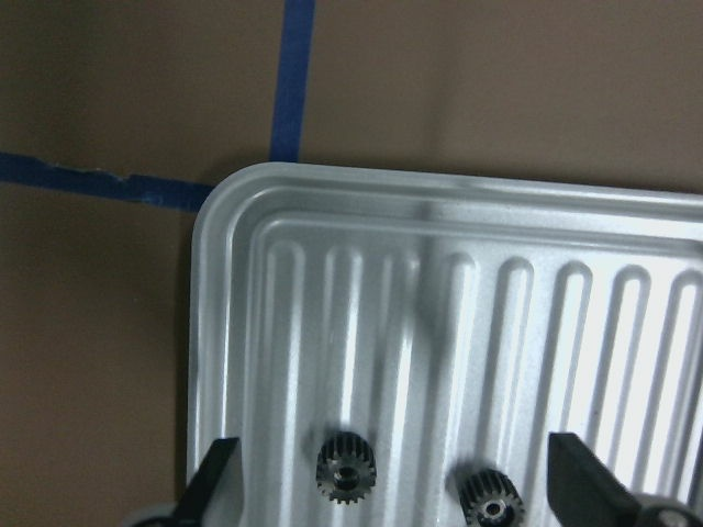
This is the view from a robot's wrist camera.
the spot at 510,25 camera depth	16.5 centimeters
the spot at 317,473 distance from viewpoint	18.2 centimeters
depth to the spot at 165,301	18.3 centimeters
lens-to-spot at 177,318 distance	18.4 centimeters
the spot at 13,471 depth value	19.7 centimeters
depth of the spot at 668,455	19.0 centimeters
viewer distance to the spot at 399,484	19.4 centimeters
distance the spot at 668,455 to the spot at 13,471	25.1 centimeters
